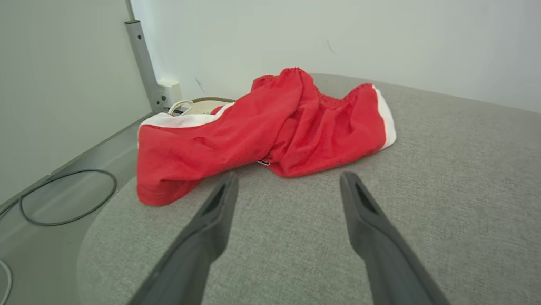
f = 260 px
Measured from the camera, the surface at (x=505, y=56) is 18 inches away.
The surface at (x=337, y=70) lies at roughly 25 inches from the camera.
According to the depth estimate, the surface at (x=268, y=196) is 9 inches from the camera.
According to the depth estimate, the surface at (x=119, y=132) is 32 inches from the camera.
